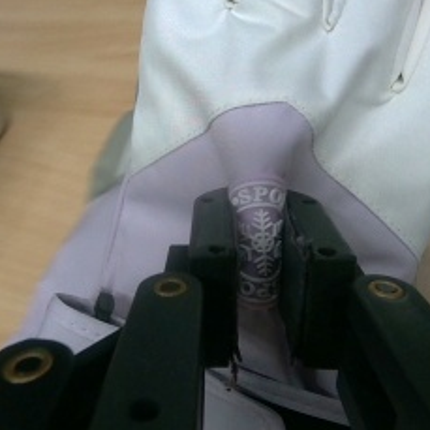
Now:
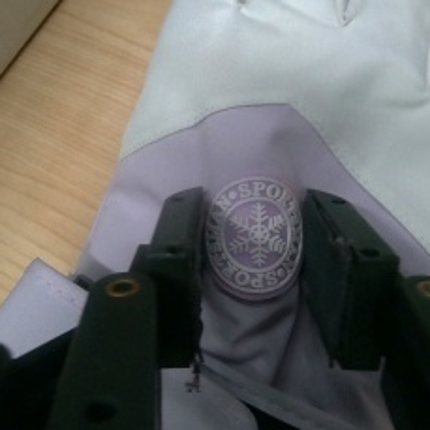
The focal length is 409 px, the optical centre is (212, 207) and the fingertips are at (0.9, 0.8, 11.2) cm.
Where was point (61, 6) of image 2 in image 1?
[0, 142]
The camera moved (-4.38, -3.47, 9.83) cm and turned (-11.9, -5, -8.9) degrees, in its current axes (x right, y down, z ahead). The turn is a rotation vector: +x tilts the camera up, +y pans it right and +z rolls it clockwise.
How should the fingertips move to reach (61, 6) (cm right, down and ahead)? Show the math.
Match in image 1: (0, 142)
Lens distortion: small, but there's too little parallax to triangulate reliably
Estimated depth ≈ 23.1 cm
Right of the camera ≈ -8.6 cm
Down from the camera ≈ -11.5 cm
From the fingertips = (right, down, depth) - fingertips = (-8.6, -11.5, 23.1) - (0.9, 0.8, 11.2) = (-9.5, -12.3, 11.9) cm
Is that point where the fingertips would close? no
